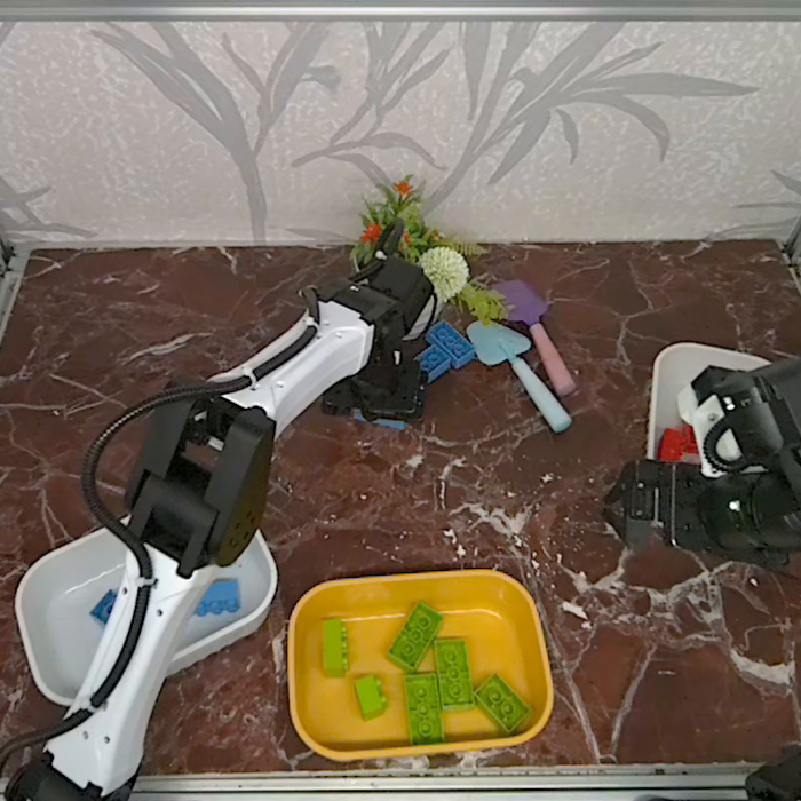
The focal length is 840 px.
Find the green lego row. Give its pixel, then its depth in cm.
(371, 696), 81.0 cm
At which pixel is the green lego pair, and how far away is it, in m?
(450, 687), 0.819 m
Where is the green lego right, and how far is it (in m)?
(413, 637), 0.852 m
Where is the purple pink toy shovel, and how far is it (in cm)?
(525, 302), 116.2 cm
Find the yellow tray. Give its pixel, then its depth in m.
(383, 664), 0.846 m
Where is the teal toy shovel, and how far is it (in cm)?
(493, 345), 109.0 cm
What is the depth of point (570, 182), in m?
1.191
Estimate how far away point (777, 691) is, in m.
0.844
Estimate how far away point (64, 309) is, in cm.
116.8
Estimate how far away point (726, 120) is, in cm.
111.7
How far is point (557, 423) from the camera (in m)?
1.028
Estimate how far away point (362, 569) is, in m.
0.920
